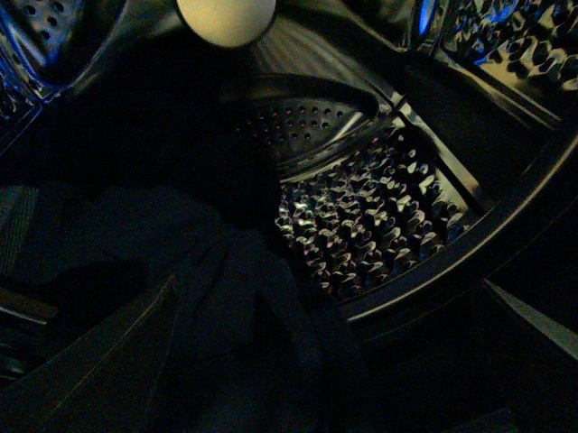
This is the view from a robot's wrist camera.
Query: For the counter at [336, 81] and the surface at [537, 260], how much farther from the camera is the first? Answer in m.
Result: Can't see any counter
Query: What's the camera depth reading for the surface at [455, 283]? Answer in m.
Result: Approx. 0.204 m
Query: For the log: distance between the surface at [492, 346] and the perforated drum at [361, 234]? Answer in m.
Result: Approx. 0.336 m
